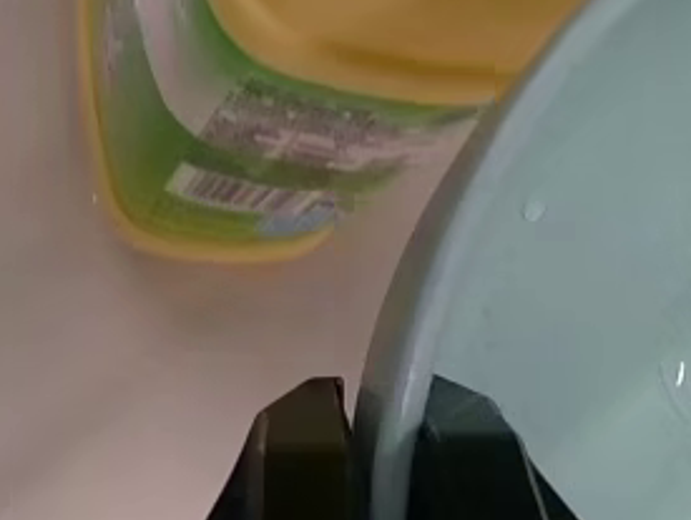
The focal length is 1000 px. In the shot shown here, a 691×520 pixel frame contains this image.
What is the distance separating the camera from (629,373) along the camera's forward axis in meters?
0.123

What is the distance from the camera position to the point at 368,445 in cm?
7.7

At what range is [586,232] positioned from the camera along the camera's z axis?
0.113 metres

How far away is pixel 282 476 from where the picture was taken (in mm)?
71

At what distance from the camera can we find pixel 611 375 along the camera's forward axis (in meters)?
0.122

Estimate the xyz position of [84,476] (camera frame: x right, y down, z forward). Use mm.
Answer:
(-66, 54, 245)

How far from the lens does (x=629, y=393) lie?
0.407 feet

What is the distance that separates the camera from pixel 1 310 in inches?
9.71

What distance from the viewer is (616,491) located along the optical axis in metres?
0.125

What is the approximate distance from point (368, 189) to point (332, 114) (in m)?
0.043

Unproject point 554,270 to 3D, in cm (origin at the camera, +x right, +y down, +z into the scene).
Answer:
(2.4, 0.1, 11.3)

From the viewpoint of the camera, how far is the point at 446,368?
0.106 meters

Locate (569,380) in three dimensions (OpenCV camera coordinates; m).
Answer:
(0.027, 0.015, 0.119)

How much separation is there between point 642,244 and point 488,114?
4.3cm
